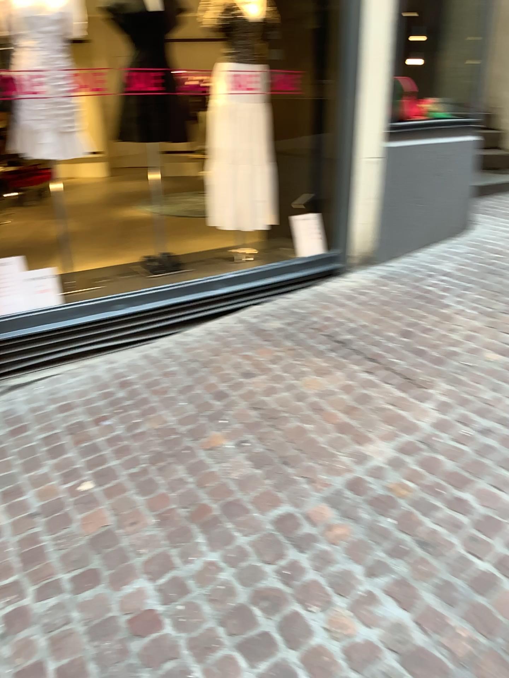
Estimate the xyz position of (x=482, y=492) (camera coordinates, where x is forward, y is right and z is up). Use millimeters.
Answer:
(2004, 814, -573)

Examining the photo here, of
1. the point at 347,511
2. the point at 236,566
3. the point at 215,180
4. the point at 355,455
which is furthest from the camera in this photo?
the point at 215,180

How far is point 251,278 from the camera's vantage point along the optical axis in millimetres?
3824

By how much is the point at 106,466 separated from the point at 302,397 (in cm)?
94

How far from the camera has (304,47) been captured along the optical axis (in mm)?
3916

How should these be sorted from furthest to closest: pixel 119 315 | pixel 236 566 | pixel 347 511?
pixel 119 315 > pixel 347 511 > pixel 236 566

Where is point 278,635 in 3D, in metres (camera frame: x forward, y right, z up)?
(1.59, 0.07, -0.86)

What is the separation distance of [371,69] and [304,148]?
705 mm

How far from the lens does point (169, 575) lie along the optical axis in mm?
1805

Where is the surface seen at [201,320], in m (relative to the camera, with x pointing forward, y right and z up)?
(3.58, -0.33, 0.07)

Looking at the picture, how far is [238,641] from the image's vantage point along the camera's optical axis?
1.58m

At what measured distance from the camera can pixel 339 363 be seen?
2.93 m

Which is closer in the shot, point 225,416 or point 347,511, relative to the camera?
point 347,511

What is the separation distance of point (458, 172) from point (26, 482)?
12.8 feet

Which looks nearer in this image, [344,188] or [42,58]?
[42,58]

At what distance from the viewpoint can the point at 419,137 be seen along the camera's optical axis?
4195 millimetres

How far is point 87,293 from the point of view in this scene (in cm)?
338

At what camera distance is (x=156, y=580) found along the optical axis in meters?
1.79

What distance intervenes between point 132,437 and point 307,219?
2.18 m

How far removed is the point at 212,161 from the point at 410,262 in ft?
5.36

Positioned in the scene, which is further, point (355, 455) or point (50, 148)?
point (50, 148)

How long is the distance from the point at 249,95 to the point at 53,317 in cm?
194

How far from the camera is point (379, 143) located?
4.00 m
